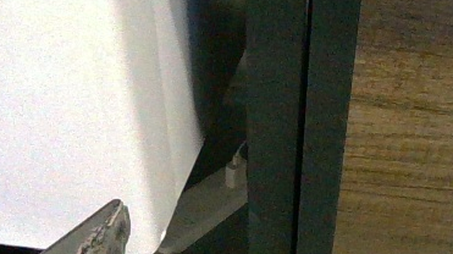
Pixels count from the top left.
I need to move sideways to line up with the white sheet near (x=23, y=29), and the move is 13.6 centimetres left.
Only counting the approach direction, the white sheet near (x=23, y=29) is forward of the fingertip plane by 15.5 centimetres.
